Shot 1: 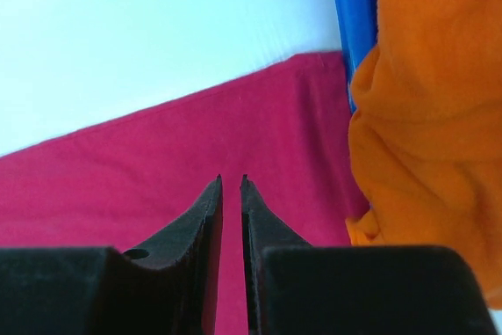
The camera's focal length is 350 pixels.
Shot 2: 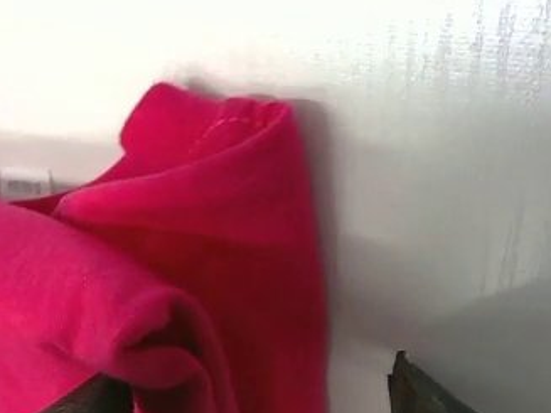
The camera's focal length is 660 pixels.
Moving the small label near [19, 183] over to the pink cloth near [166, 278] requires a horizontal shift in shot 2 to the right.
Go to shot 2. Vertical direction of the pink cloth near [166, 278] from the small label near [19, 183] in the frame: down
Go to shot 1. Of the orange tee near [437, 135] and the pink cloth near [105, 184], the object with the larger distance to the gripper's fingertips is the pink cloth.
